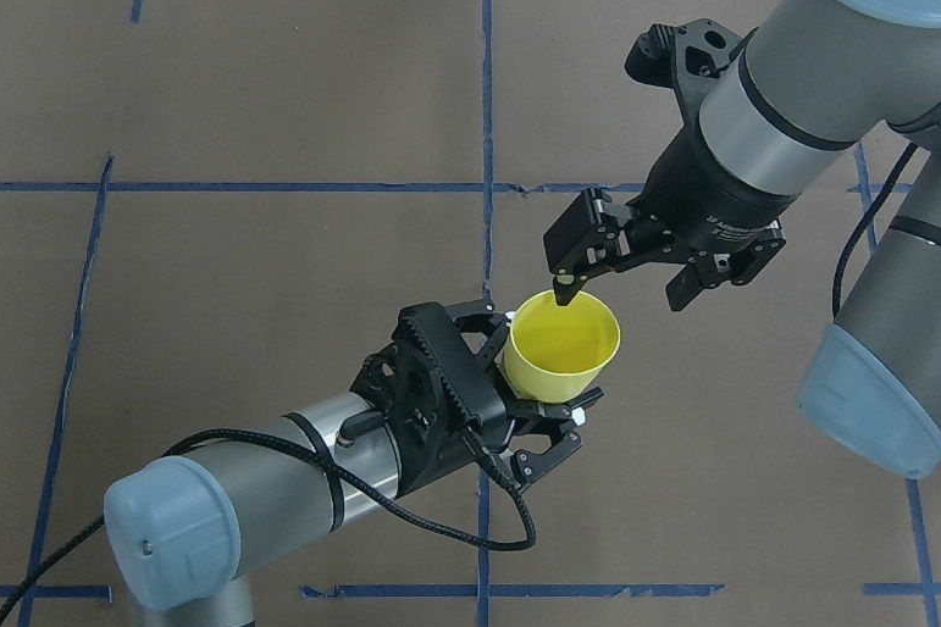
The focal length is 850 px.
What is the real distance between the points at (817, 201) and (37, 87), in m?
0.851
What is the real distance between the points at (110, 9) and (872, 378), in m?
0.924
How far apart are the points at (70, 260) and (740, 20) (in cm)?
76.9
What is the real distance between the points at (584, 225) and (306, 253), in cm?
43.7
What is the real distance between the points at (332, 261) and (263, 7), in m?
0.330
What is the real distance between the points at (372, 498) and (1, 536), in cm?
46.7
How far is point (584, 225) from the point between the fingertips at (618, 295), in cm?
11.3
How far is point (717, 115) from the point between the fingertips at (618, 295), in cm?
19.2
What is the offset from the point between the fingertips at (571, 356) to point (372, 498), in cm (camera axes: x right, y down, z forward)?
-12.8, 7.2, -14.1
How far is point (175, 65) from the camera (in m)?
0.944
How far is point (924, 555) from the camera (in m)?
0.769
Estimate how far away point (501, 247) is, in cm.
87.0
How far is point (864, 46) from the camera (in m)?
0.372
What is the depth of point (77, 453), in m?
0.793
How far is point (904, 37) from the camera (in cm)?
36.3
